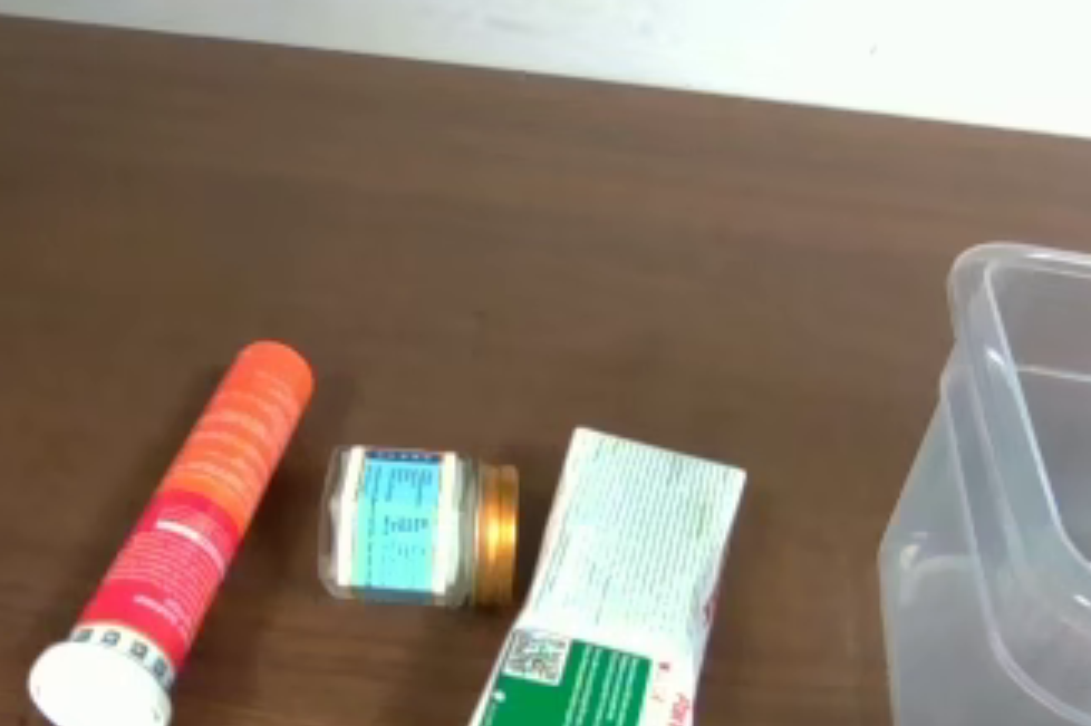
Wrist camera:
The orange tube lands on which side, right or left, if the image is flipped top-to-bottom?
=> left
Suppose someone pokes the orange tube so it slides right in the picture; does it go toward the centre or away from the centre of the frame?
=> toward the centre
